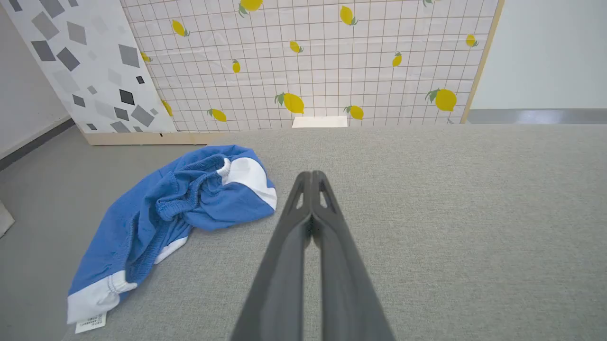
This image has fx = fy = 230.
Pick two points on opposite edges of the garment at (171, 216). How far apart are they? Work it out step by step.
Actual size: about 22.0 cm
Endpoints: (76, 273), (261, 164)
Size in the image = sqrt((261 - 76)^2 + (273 - 164)^2) = 215 px
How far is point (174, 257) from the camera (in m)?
0.250
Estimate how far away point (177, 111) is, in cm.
101.0
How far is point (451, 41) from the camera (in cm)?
74.0
